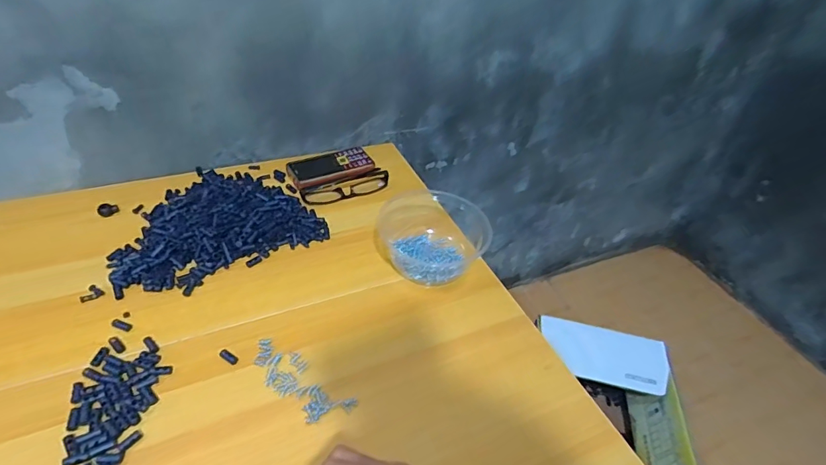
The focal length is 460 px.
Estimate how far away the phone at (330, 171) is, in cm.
68.4
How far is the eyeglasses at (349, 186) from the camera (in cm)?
66.6
